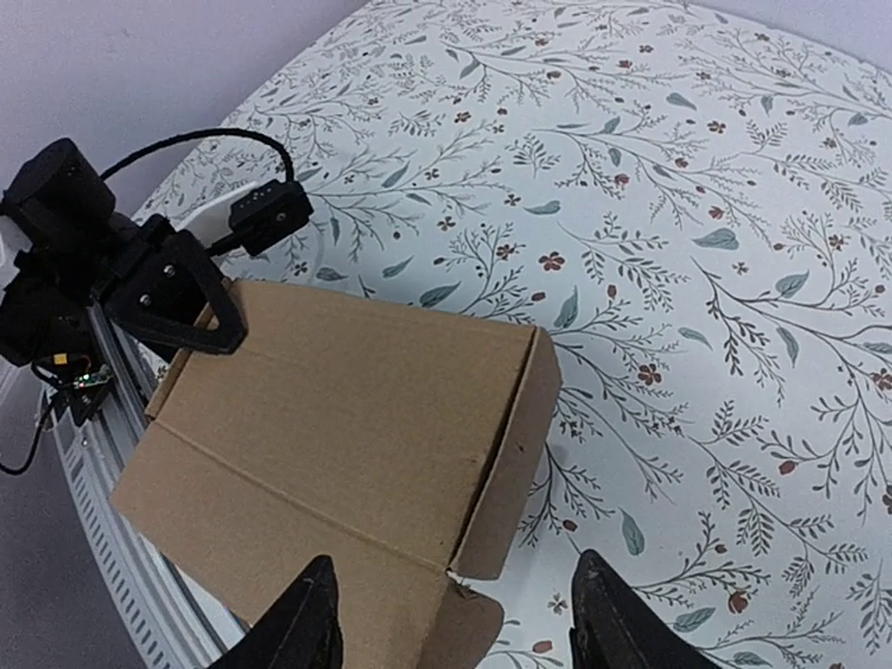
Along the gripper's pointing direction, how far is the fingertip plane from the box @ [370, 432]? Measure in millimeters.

77 millimeters

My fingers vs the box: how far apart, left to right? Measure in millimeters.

left: 29 millimeters

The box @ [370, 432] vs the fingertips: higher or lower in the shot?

higher

